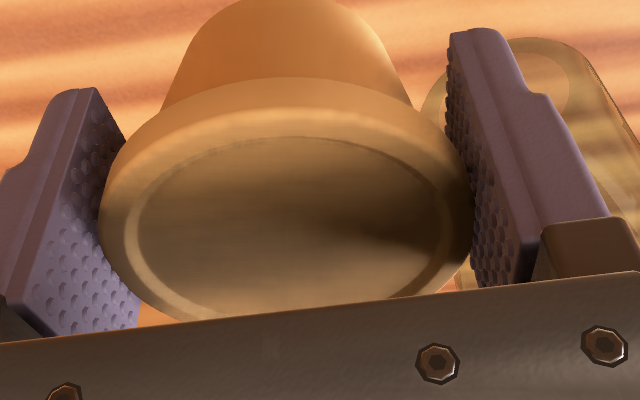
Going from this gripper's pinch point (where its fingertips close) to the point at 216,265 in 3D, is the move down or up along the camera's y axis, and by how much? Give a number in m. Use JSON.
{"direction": "down", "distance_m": 0.031}

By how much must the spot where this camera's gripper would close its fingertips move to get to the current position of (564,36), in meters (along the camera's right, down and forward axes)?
(0.135, -0.068, 0.164)

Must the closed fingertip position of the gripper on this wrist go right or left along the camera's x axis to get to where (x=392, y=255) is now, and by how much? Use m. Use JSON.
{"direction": "right", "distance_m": 0.023}

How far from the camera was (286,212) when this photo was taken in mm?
106

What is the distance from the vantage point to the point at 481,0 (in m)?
0.28

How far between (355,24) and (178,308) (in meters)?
0.07

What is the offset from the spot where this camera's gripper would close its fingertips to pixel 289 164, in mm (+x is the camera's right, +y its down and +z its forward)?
(3, 11, -33)

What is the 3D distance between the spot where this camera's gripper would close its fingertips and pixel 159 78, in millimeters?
194

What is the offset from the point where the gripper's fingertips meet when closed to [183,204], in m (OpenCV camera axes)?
(-0.017, 0.018, -0.027)

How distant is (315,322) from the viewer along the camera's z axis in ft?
0.22

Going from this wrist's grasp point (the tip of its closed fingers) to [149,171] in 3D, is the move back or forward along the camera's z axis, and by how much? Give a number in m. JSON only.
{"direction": "back", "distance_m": 0.036}

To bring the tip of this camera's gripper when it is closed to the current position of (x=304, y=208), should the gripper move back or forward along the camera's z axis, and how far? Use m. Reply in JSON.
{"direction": "back", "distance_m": 0.024}

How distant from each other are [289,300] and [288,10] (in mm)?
64

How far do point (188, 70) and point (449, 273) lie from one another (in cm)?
6.9

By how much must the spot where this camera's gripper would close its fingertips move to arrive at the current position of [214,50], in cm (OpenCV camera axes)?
(-1.3, -1.3, -1.6)

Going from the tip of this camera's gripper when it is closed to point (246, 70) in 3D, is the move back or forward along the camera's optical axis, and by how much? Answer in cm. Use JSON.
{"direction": "back", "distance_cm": 2.8}

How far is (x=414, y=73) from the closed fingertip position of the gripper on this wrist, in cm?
19.4

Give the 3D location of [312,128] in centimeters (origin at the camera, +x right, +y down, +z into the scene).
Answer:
(-0.1, -1.1, 8.8)

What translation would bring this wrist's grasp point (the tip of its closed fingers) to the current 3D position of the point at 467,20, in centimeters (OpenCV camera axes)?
(8.2, -7.3, 15.4)

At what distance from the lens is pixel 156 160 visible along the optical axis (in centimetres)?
9.2
